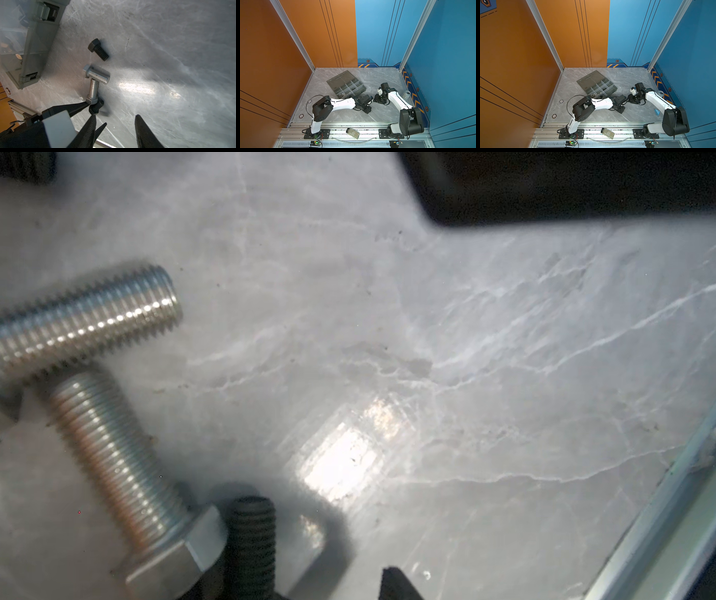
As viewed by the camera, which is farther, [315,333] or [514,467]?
[514,467]

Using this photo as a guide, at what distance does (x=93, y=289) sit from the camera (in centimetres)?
6.7

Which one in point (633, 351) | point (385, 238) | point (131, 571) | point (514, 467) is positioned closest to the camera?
point (131, 571)

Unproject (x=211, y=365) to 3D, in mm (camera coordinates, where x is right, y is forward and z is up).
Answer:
(-41, 90, 3)

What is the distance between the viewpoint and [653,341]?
0.168 metres

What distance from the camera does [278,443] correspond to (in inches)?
3.88

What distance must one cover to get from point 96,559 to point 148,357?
0.051 m

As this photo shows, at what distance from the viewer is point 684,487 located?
204 mm

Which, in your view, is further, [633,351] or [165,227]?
[633,351]

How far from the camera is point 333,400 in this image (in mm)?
106

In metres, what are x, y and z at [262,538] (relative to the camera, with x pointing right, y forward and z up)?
(-0.025, 0.085, -0.039)

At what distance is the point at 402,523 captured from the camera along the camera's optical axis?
0.118 m

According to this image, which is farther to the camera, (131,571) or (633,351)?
(633,351)

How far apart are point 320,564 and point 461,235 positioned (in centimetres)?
10.9

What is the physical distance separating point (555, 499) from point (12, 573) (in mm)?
176

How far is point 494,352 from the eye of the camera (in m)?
0.132

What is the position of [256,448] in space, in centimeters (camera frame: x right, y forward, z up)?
(-3.0, 9.6, -2.0)

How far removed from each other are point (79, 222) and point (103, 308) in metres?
0.027

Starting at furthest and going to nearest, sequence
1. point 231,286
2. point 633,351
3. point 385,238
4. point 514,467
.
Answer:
point 633,351 > point 514,467 > point 385,238 > point 231,286

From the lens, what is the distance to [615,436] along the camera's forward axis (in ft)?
0.526

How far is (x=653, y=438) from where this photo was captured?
170 millimetres

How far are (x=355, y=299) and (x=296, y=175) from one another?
0.120ft

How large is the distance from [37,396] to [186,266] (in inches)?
1.86
